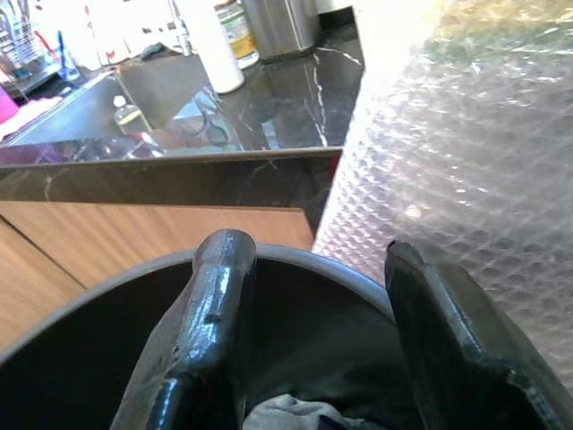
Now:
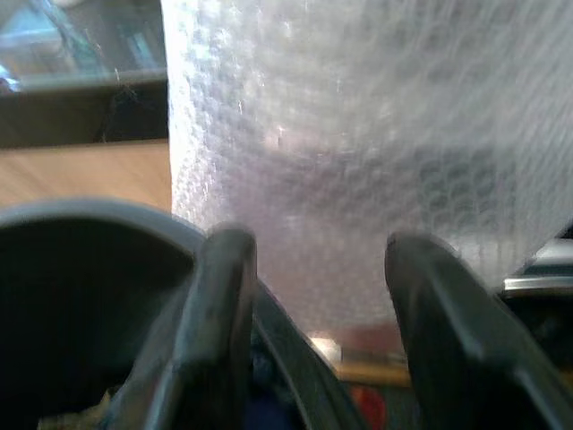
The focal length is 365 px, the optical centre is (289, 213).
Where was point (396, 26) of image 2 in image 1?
out of view
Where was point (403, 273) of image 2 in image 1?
on the gripper
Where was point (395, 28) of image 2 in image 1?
out of view
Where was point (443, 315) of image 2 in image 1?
on the gripper
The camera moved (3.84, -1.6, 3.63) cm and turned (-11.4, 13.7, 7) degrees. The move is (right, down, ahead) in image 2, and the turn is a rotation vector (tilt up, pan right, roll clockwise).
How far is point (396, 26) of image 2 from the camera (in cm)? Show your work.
In image 1: out of view, so can't triangulate
Depth ≈ 9.9 cm
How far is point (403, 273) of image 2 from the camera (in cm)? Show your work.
In image 1: it moves with the camera, so can't triangulate
Depth ≈ 8.7 cm
